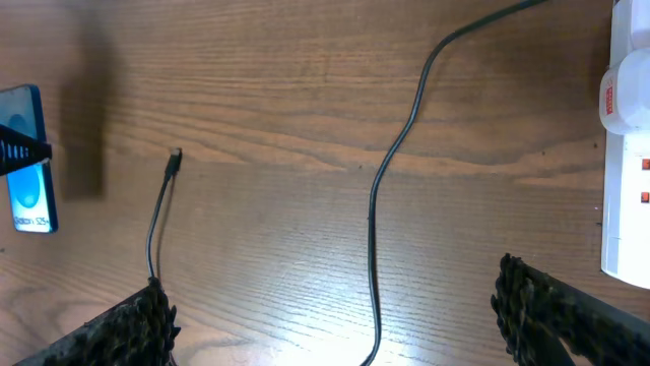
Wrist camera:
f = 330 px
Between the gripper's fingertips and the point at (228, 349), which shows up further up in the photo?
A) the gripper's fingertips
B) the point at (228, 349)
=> A) the gripper's fingertips
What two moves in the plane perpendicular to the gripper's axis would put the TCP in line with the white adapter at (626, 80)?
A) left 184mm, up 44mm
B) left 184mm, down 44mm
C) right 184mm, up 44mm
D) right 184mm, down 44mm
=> C) right 184mm, up 44mm
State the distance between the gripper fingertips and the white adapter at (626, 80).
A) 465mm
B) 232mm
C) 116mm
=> B) 232mm
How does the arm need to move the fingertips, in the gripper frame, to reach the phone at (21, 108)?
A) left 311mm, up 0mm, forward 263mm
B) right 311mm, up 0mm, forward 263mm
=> A) left 311mm, up 0mm, forward 263mm
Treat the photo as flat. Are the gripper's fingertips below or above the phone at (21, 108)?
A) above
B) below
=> B) below
